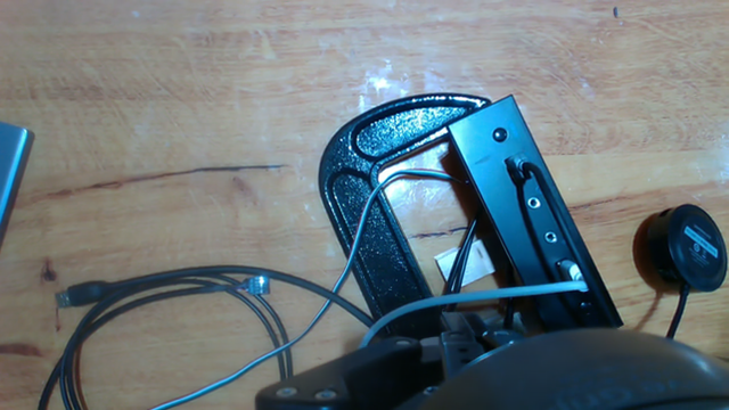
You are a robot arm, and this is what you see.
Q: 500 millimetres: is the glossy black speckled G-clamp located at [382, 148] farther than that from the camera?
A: no
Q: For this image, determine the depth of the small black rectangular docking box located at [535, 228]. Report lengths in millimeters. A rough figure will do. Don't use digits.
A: three hundred one millimetres
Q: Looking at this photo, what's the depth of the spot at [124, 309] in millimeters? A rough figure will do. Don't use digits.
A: three hundred ninety-one millimetres
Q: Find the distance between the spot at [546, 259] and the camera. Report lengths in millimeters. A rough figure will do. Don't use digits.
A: three hundred millimetres
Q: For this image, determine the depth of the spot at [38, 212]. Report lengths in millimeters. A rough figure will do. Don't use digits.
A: three hundred ninety-six millimetres
